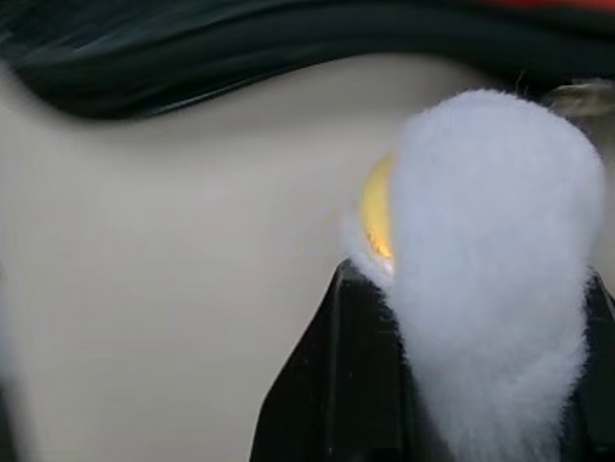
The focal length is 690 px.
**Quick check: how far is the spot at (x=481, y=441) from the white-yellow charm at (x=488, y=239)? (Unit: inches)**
0.8 in.

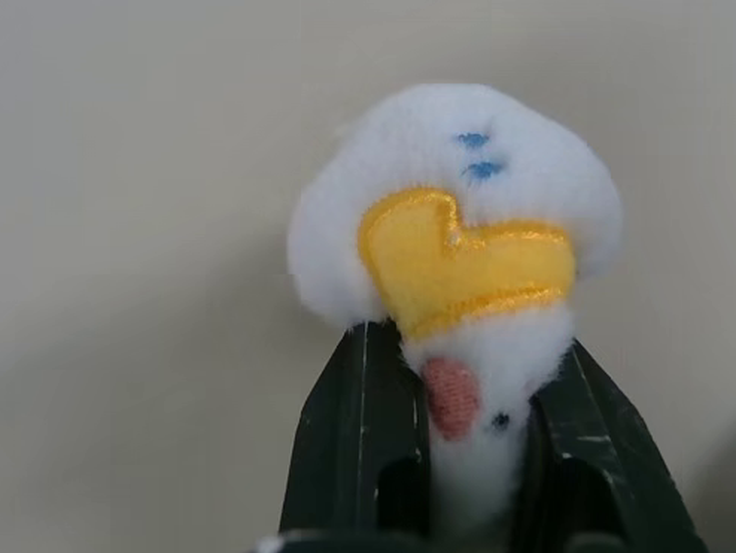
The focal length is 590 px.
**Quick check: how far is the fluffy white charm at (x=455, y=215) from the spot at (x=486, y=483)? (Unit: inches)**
1.2 in.

